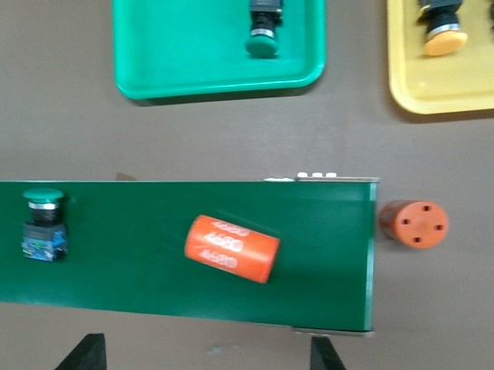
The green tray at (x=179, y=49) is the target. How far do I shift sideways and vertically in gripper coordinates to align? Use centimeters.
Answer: 5.5 centimetres to the left, 23.9 centimetres up
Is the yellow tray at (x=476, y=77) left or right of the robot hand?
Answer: right
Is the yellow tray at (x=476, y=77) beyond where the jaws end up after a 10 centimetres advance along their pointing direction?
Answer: yep
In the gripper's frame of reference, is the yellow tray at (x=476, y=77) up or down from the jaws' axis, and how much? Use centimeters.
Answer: 18.7 centimetres up
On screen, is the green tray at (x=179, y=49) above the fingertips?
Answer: yep
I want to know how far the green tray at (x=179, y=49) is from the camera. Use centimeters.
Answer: 43.6 centimetres
